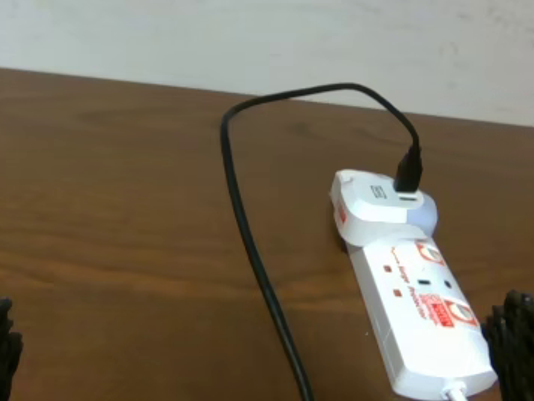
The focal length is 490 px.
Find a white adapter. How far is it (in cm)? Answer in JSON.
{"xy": [433, 344], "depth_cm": 28.5}
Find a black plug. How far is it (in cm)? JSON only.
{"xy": [406, 181], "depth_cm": 37.3}
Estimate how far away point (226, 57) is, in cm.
59.4
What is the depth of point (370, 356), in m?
0.294
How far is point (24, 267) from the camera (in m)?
0.326
